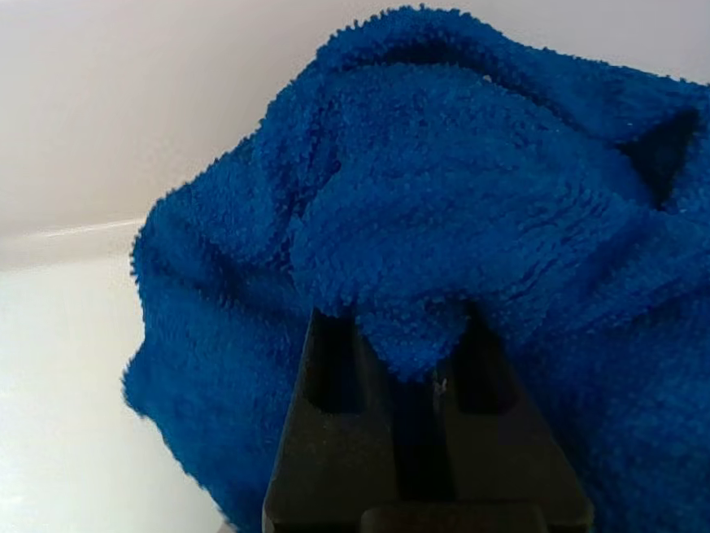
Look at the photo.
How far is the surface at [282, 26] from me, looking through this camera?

around 0.179 metres

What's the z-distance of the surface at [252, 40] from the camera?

around 0.181 metres

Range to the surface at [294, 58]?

around 0.186 metres

